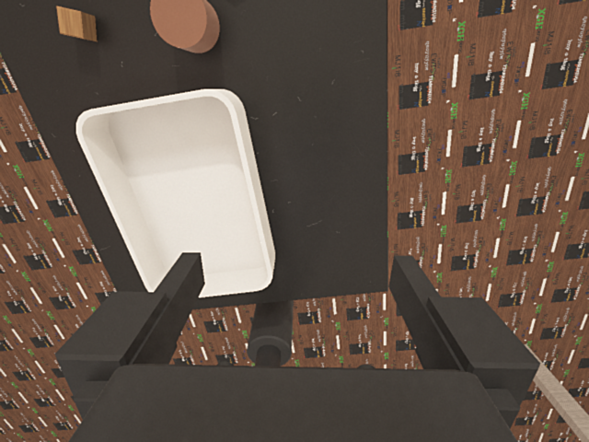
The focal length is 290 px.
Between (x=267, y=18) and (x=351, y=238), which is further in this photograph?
(x=351, y=238)

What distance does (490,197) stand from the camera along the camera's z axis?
1344mm

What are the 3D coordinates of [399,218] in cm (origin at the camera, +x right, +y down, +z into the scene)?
(51.1, -1.1, 139.8)

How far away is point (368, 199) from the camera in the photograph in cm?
45.2

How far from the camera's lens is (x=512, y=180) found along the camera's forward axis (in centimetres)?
130.9

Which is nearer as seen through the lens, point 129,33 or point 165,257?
point 129,33

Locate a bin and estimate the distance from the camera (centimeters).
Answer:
(183, 186), 44.7 centimeters

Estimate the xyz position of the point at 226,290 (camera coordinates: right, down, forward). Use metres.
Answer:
(-0.108, 0.111, 0.461)

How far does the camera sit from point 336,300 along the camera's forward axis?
5.302 ft

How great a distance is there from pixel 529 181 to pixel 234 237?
4.741 ft

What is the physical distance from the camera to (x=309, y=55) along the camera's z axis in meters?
0.372

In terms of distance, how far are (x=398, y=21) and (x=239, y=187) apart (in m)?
1.036

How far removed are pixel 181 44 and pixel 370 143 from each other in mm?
267

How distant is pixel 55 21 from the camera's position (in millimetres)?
362

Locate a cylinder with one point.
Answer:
[186, 23]

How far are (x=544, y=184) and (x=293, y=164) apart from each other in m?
1.442

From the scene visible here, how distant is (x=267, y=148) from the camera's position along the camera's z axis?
42.3 cm

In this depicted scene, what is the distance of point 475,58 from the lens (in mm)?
1110

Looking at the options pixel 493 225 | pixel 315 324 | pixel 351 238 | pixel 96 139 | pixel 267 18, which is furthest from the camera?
pixel 315 324

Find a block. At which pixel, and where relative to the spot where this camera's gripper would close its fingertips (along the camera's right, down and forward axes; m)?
(76, 24), offset (-0.257, -0.254, 0.201)
